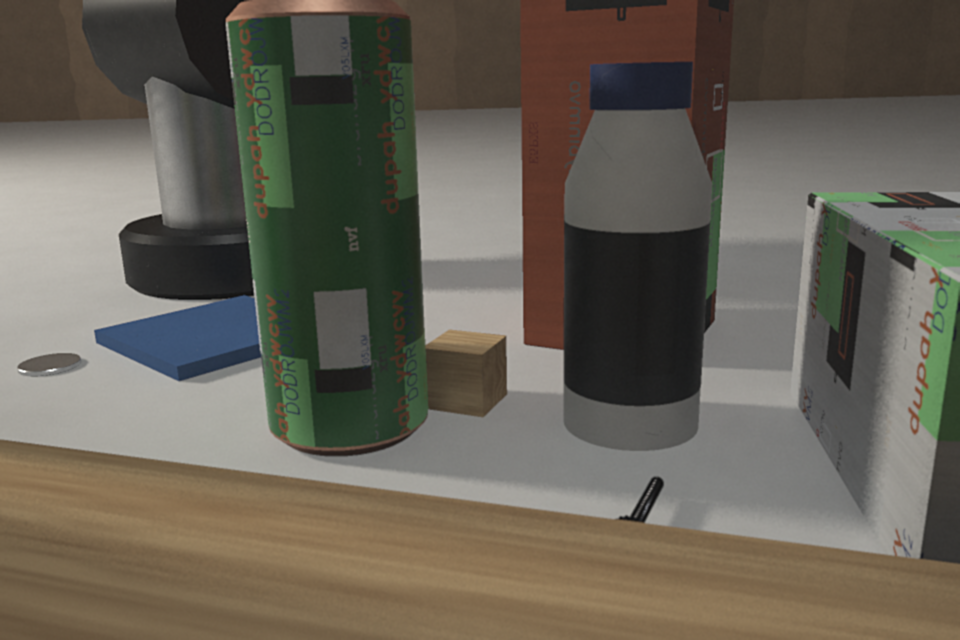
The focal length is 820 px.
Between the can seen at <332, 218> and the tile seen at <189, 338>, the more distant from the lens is the tile.
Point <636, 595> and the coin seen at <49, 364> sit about 28.1 centimetres from each other.
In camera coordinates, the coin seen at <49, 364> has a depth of 34.1 centimetres.
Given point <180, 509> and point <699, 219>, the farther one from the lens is point <699, 219>.
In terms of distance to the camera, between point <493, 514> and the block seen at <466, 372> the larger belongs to the block seen at <466, 372>.
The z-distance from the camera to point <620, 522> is 18.1 centimetres.
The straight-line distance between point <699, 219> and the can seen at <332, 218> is 10.6 centimetres.
